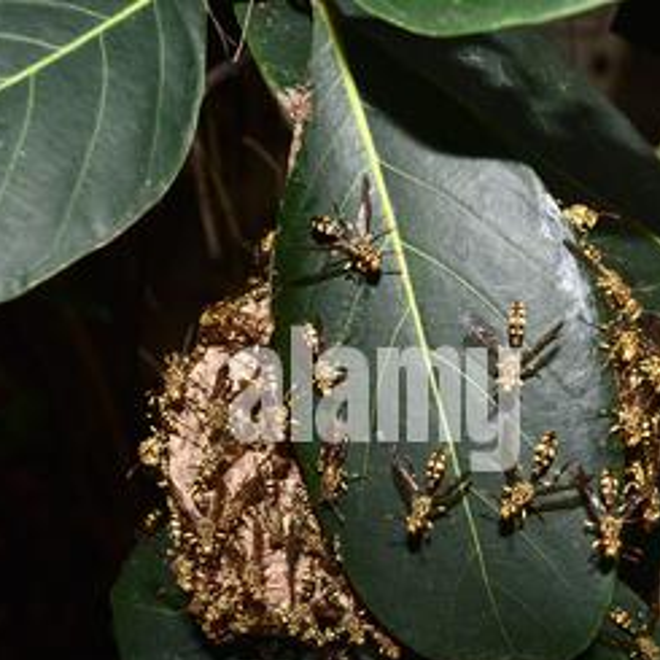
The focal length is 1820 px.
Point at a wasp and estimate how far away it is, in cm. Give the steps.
Position in the image: (351, 241)
Edges: (340, 216), (370, 284)
Span in pixels = sqrt((370 - 340)^2 + (284 - 216)^2) = 74 px
Physical span: about 1.2 cm
Depth = focal length * physical span / span in pixels = 1820 * 1.2 / 74 = 29.5 cm
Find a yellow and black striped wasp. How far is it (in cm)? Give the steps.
Position in the image: (534, 486)
Edges: (502, 532), (558, 445)
Span in pixels = sqrt((558 - 502)^2 + (532 - 445)^2) = 103 px
Physical span: about 1.7 cm
Depth = focal length * physical span / span in pixels = 1820 * 1.7 / 103 = 30.0 cm
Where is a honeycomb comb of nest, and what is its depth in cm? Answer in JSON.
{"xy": [249, 505], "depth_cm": 32.8}
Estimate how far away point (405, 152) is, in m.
0.296
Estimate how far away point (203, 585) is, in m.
0.327
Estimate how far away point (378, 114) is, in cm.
29.7
